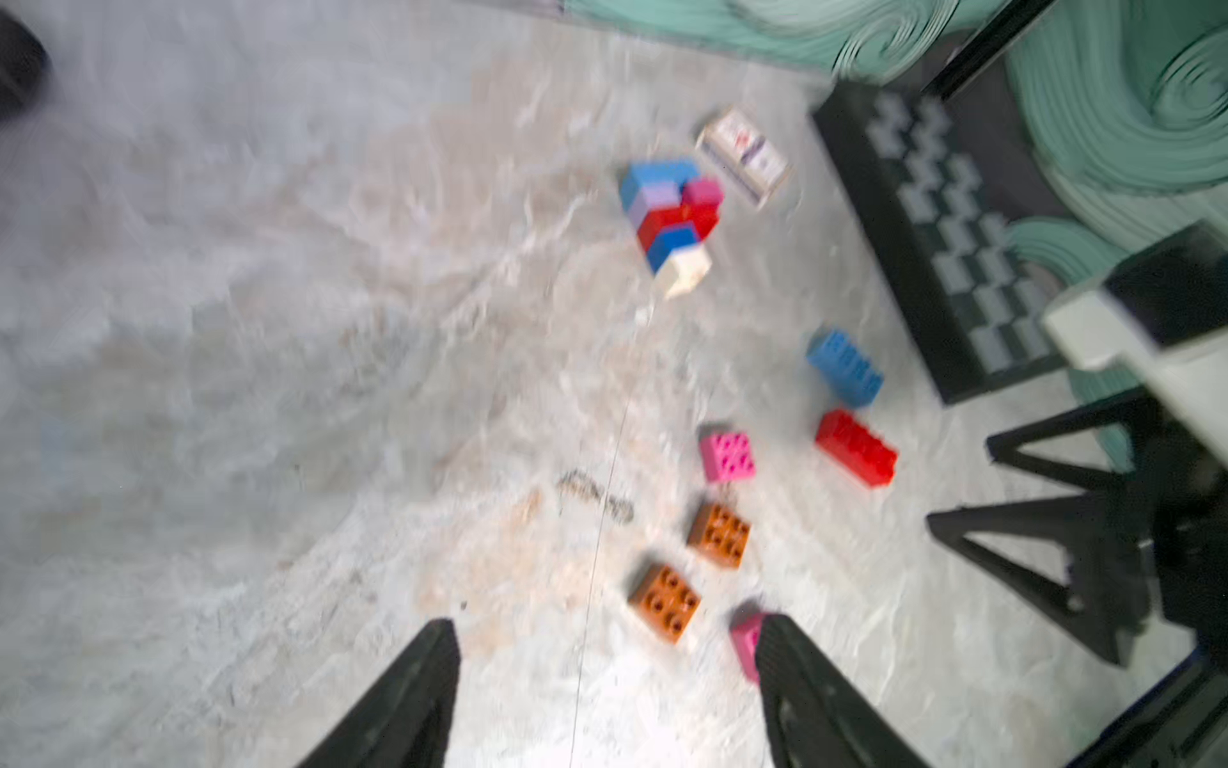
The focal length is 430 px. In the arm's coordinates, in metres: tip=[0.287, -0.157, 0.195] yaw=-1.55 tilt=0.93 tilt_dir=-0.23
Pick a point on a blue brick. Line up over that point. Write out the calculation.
Blue brick: pixel (833, 356)
Spot straight below the gripper: (509, 609)
Error right in the picture ≈ 0.262 m
Error up in the picture ≈ 0.187 m
Picture right, in the arm's axes = (cos(yaw), sin(yaw)) = (cos(-1.55), sin(-1.55)) = (0.021, -1.000)
Picture up, in the arm's axes = (-sin(yaw), cos(yaw)) = (1.000, 0.021)
Move = error right · picture right + error up · picture up = 0.262 · (0.021, -1.000) + 0.187 · (1.000, 0.021) = (0.193, -0.258) m
New position = tip + move = (0.287, -0.157) + (0.193, -0.258) = (0.480, -0.415) m
Distance to move = √(0.193² + (-0.258)²) = 0.322 m
Lined up before moving (within 0.02 m)? 0.322 ≥ 0.02, so no
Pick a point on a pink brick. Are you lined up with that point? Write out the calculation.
Pink brick: pixel (726, 449)
Spot straight below the gripper: (509, 609)
Error right in the picture ≈ 0.144 m
Error up in the picture ≈ 0.097 m
Picture right, in the arm's axes = (cos(yaw), sin(yaw)) = (cos(-1.55), sin(-1.55)) = (0.021, -1.000)
Picture up, in the arm's axes = (-sin(yaw), cos(yaw)) = (1.000, 0.021)
Move = error right · picture right + error up · picture up = 0.144 · (0.021, -1.000) + 0.097 · (1.000, 0.021) = (0.100, -0.142) m
New position = tip + move = (0.287, -0.157) + (0.100, -0.142) = (0.387, -0.299) m
Distance to move = √(0.100² + (-0.142)²) = 0.174 m
Lined up (within 0.02 m)? 0.174 ≥ 0.02, so no
